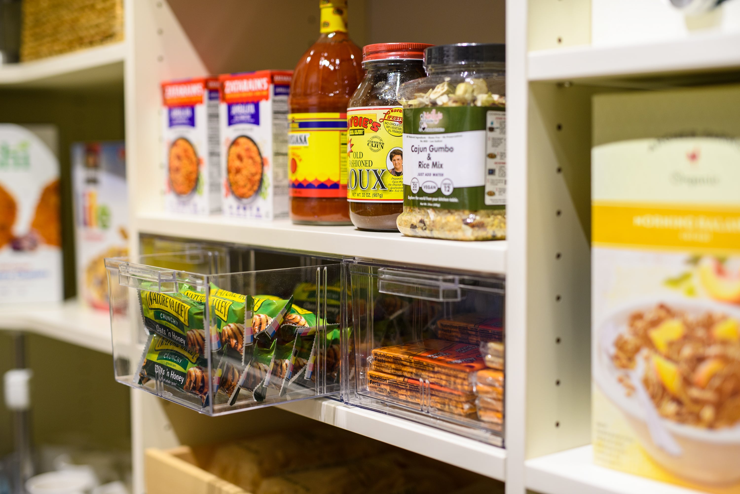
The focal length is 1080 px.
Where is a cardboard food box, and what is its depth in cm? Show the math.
Position in the image: (98, 215)
Edges: (95, 306), (101, 142)
Apparent size = sqrt((101 - 95)^2 + (306 - 142)^2) = 164 px
Actual size: about 25.5 cm
Depth = focal length * actual size / apparent size = 1080 * 25.5 / 164 = 167.9 cm
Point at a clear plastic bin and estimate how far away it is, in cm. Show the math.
Position in the image: (225, 329)
Edges: (112, 318), (338, 340)
Apparent size = sqrt((338 - 112)^2 + (340 - 318)^2) = 227 px
Actual size: about 22.2 cm
Depth = focal length * actual size / apparent size = 1080 * 22.2 / 227 = 105.6 cm
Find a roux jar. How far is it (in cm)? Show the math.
Position in the image: (379, 135)
Edges: (368, 228), (390, 43)
Apparent size = sqrt((390 - 368)^2 + (228 - 43)^2) = 186 px
Actual size: about 18.1 cm
Depth = focal length * actual size / apparent size = 1080 * 18.1 / 186 = 105.1 cm
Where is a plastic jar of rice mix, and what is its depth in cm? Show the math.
Position in the image: (456, 145)
Edges: (450, 238), (462, 44)
Apparent size = sqrt((462 - 450)^2 + (238 - 44)^2) = 194 px
Actual size: about 17.1 cm
Depth = focal length * actual size / apparent size = 1080 * 17.1 / 194 = 95.2 cm
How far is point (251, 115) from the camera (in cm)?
121.8
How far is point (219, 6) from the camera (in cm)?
135.8
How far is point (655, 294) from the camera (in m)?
0.84
